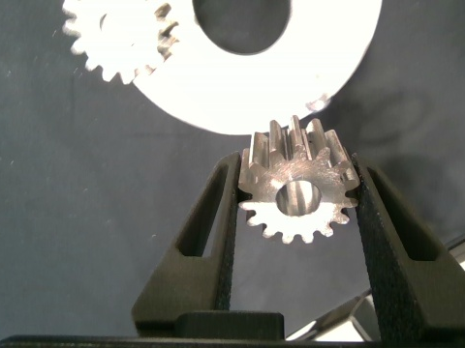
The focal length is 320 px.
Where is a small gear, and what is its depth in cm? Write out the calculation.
Position in the image: (120, 28)
Edge pixels: (75, 42), (174, 42)
Apparent size = 174 − 75 = 99 px
True size ≈ 4.1 cm
Distance from the camera = focal length × true size ÷ apparent size = 320 × 4.1 ÷ 99 = 13.3 cm
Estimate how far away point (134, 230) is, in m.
0.224
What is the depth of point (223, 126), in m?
0.188
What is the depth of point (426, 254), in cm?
8.2
